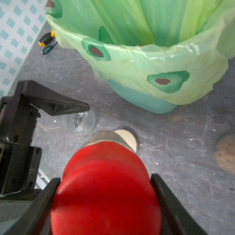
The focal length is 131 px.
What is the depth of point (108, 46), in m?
0.13
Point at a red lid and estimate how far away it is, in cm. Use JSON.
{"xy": [105, 183], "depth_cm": 7.9}
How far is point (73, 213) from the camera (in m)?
0.08
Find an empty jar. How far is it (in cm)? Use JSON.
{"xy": [78, 122], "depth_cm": 43.0}
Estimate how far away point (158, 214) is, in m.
0.08
